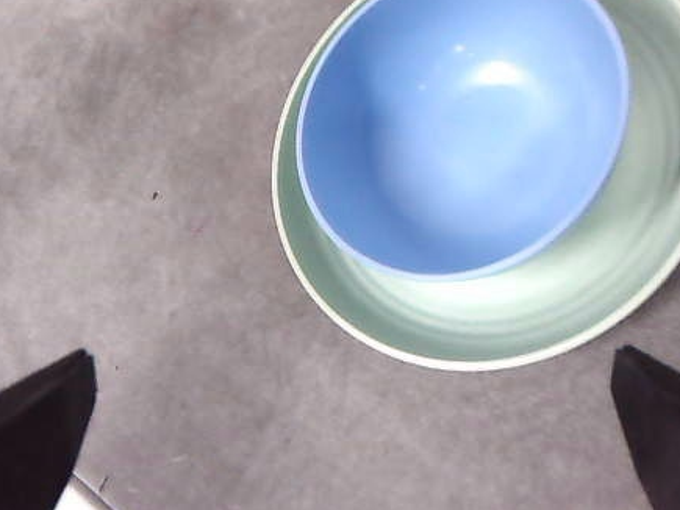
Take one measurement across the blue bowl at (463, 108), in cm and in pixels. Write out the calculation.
True size ≈ 13.5 cm
Opposite edges: (299, 118), (626, 118)
Size in pixels = 626 - 299 = 327 px
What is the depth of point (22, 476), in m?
0.100
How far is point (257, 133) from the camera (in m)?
0.398
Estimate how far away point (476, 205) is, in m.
0.319
